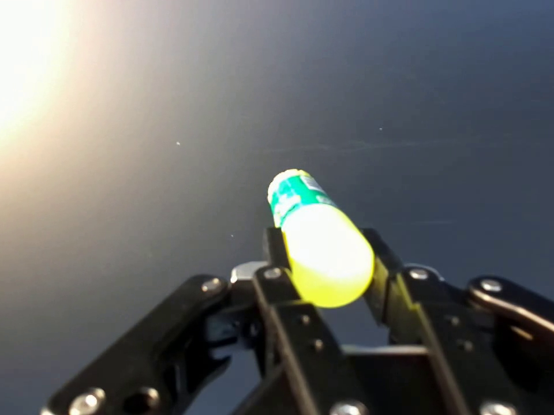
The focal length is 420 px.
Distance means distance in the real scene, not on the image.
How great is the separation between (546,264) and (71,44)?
14.70 inches

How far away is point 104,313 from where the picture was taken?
318 mm

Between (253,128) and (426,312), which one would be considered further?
(253,128)

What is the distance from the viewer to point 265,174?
0.30 metres

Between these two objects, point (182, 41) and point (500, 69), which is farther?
point (500, 69)

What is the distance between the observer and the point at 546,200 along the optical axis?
0.32 metres

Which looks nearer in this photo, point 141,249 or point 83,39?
point 83,39

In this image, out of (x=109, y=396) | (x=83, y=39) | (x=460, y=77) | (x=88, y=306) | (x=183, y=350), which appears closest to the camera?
(x=109, y=396)

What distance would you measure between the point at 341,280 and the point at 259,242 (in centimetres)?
16.8

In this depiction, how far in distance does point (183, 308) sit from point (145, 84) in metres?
0.21

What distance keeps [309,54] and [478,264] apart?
7.82 inches

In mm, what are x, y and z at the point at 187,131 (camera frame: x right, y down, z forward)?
(-62, -52, 288)

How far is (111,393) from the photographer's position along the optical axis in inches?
3.09

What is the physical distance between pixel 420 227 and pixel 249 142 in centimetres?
13.9

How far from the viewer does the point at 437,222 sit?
1.041 feet

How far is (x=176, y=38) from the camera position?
27.3 centimetres

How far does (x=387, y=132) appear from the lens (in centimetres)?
29.8

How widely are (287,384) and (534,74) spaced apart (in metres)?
0.30

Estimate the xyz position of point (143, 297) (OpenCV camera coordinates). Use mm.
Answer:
(-102, 69, 317)

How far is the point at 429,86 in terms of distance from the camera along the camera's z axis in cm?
29.3

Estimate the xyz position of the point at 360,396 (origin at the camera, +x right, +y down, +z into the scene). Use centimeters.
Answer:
(1.4, 3.2, 7.3)

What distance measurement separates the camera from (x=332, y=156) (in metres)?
0.30

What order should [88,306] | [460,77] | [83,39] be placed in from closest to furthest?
[83,39], [460,77], [88,306]
